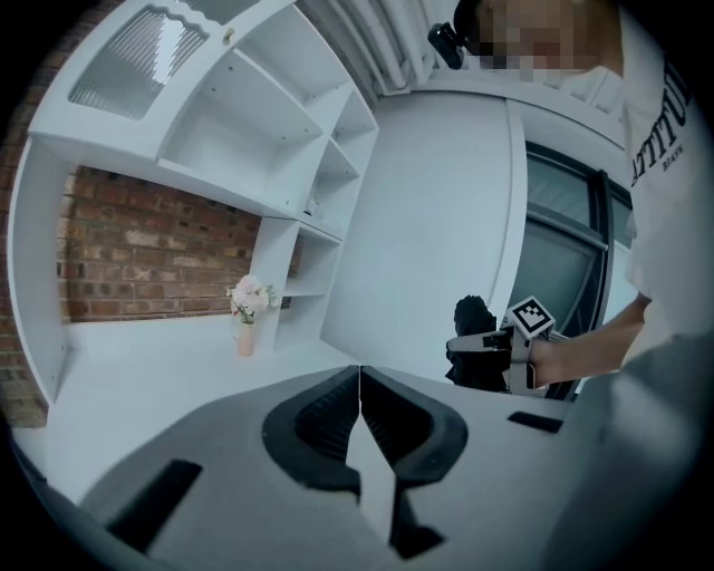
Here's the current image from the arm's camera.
What's the distance from my viewpoint to the point at [216, 196]? Roughly is fine. 38 centimeters
What depth would a depth sensor at the camera report for the point at [300, 195]? Roughly is fine. 49 centimeters
Which is farther from the spot the photo was taken from, the point at [375, 221] or the point at [457, 297]? the point at [375, 221]
Please tell me whether the point at [297, 388] or the point at [380, 212] is farther from the camera. the point at [380, 212]
How far off is the point at [365, 356] from whoever took this picture? Roughly is fine. 103 centimeters
In the actual world, the point at [297, 388] is how far from the point at [365, 356]? Roughly is fine. 104 centimeters
